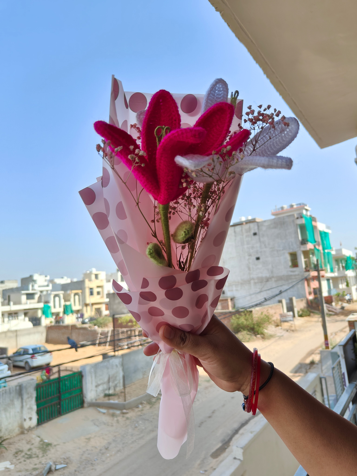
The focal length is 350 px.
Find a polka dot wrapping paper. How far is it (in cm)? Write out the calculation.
Location: (150, 277)
Edge pixels: (113, 77), (176, 454)
Size in the image = √((176 - 113)² + (454 - 77)²) = 382 px
Actual size ≈ 38.8 cm
Distance from the camera = focal length · actual size / size in the image = 350 · 38.8 / 382 = 35.5 cm
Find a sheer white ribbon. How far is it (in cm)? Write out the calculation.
Location: (177, 385)
Edge pixels: (159, 350), (192, 449)
Size in the image = √((192 - 159)² + (449 - 350)²) = 104 px
Actual size ≈ 11.7 cm
Distance from the camera = focal length · actual size / size in the image = 350 · 11.7 / 104 = 39.4 cm
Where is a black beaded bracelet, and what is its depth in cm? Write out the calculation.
Location: (263, 384)
Edge pixels: (242, 406), (273, 364)
Size in the image = √((273 - 242)² + (406 - 364)²) = 52 px
Actual size ≈ 5.7 cm
Distance from the camera = focal length · actual size / size in the image = 350 · 5.7 / 52 = 38.4 cm
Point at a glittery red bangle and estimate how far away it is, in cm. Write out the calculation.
Location: (252, 381)
Edge pixels: (248, 412), (256, 348)
Size in the image = √((256 - 248)² + (412 - 348)²) = 64 px
Actual size ≈ 6.9 cm
Distance from the camera = focal length · actual size / size in the image = 350 · 6.9 / 64 = 37.7 cm
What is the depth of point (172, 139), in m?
0.275
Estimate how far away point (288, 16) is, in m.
0.547
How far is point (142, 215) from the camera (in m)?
0.351
